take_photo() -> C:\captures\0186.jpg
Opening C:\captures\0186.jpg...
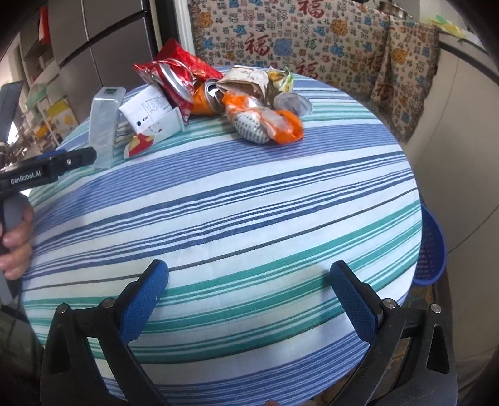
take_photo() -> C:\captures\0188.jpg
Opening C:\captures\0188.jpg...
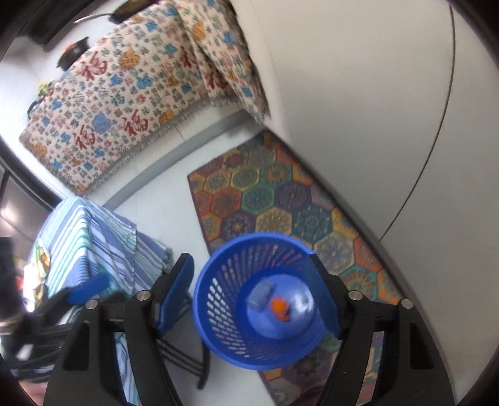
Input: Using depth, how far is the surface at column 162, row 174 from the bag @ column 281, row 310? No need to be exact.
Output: approximately 932 mm
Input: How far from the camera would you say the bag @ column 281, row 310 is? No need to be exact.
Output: approximately 420 mm
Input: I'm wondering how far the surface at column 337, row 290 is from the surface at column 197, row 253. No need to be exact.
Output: approximately 648 mm
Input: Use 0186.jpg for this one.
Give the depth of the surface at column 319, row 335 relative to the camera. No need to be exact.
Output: approximately 88 mm
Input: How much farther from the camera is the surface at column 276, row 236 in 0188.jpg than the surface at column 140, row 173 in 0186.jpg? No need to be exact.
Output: 168 mm
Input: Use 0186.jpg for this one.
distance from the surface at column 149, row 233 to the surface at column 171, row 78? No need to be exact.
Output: approximately 146 mm
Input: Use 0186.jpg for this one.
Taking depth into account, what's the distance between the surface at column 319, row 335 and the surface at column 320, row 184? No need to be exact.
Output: approximately 119 mm
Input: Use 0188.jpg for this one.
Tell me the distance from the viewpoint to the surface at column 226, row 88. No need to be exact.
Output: approximately 711 mm
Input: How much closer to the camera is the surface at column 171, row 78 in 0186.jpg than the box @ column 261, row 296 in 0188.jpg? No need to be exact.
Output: 341 mm
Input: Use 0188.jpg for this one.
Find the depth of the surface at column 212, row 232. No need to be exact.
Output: approximately 696 mm
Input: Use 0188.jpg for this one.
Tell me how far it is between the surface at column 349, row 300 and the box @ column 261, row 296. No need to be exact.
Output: approximately 468 mm
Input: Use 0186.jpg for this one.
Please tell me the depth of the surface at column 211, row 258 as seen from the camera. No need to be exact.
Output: approximately 122 mm
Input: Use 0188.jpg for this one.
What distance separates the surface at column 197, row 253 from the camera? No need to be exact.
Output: approximately 669 mm
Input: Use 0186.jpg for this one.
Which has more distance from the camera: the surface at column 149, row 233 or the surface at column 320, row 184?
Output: the surface at column 320, row 184
